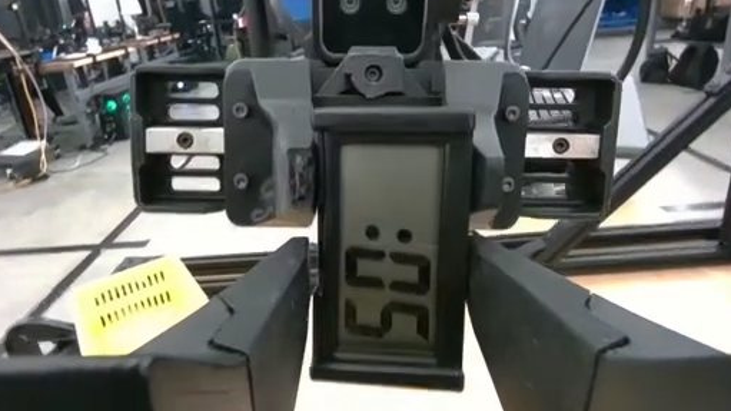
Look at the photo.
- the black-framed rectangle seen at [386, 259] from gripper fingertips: 0.007 m
